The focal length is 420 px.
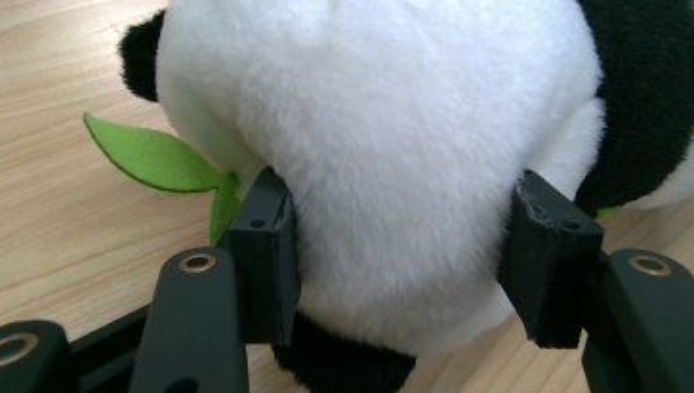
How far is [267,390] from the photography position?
13.2 centimetres

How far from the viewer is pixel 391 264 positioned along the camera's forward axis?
0.261 feet

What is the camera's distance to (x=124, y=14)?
0.216 meters

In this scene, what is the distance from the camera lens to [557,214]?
0.227ft

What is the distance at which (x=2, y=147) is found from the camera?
0.525 ft

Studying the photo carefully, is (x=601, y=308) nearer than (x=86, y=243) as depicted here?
Yes

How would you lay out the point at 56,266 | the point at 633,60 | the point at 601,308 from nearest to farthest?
1. the point at 601,308
2. the point at 633,60
3. the point at 56,266

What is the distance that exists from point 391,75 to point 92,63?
0.579ft

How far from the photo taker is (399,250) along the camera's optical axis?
7.9cm

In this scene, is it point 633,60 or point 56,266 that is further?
point 56,266

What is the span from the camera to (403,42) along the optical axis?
78 mm

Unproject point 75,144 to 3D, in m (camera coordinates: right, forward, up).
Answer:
(-0.110, 0.167, 0.021)

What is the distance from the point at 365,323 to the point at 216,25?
0.069 m

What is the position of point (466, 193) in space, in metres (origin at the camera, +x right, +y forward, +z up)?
(0.022, 0.077, 0.001)

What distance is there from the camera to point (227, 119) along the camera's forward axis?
0.309 ft

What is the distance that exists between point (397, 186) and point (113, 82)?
0.169m

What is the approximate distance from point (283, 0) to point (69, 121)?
13.8cm

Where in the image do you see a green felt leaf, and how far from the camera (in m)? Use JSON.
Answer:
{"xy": [153, 157], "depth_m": 0.109}
